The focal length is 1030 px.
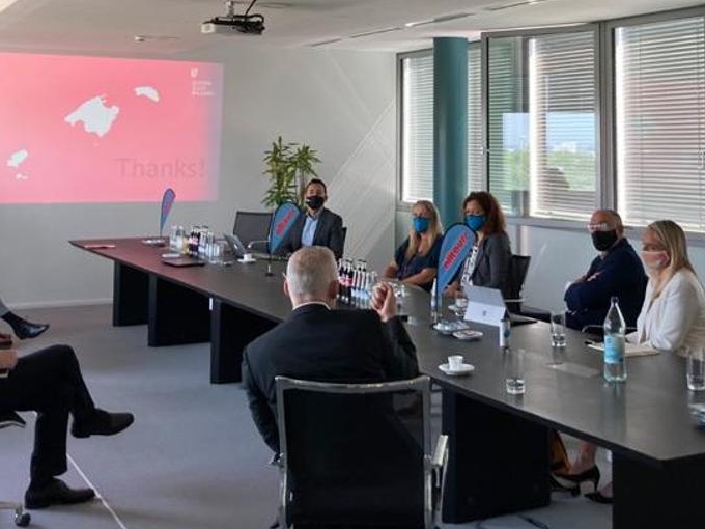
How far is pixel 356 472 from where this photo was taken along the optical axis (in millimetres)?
2755

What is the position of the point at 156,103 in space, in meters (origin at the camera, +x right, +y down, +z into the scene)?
(-2.00, -1.65, 10.74)

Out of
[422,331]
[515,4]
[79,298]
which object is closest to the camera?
[422,331]

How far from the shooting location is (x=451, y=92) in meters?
9.61

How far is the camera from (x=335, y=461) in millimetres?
2749

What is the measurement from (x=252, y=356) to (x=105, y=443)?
8.45 ft

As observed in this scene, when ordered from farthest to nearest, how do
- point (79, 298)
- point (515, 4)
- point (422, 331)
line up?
point (79, 298), point (515, 4), point (422, 331)

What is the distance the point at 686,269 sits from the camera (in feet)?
13.7

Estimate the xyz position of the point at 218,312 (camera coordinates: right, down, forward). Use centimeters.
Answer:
(-86, 31, 673)

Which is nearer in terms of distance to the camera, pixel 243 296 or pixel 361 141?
pixel 243 296

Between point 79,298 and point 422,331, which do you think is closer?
point 422,331

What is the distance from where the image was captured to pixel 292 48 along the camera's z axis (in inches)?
437

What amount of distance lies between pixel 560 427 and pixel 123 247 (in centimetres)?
638

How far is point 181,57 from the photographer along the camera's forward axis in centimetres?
1075

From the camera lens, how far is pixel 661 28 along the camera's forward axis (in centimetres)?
775

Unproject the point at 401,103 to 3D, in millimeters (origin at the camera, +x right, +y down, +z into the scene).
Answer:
(562, -1832, 11736)

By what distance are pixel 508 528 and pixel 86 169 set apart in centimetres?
756

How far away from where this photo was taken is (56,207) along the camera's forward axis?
10411mm

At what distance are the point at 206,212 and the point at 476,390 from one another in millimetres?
7951

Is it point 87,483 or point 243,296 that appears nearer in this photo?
point 87,483

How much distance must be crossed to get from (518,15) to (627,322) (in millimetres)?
3386

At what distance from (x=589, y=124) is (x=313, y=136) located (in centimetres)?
370

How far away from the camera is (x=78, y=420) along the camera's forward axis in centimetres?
435
